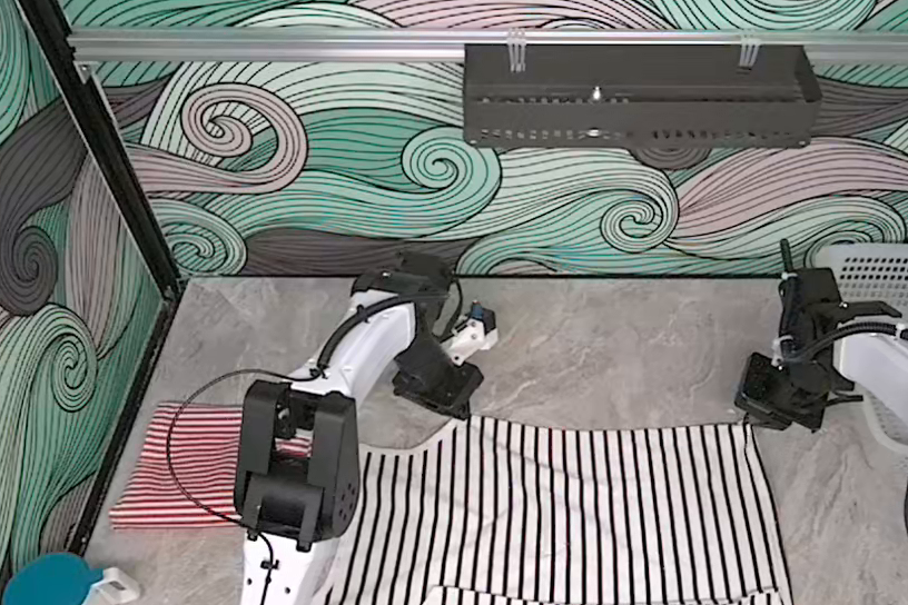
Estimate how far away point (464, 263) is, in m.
1.252
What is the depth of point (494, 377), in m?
1.117
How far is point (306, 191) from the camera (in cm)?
116.2
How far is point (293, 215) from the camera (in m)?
1.155
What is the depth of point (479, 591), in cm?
91.3
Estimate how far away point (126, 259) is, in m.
1.161
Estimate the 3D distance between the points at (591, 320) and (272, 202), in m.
0.490
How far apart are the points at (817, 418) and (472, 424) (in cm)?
42.6
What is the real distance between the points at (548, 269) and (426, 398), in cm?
38.2
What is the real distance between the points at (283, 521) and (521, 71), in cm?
58.2
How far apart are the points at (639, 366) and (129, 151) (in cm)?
75.6
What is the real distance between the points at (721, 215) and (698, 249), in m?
0.069
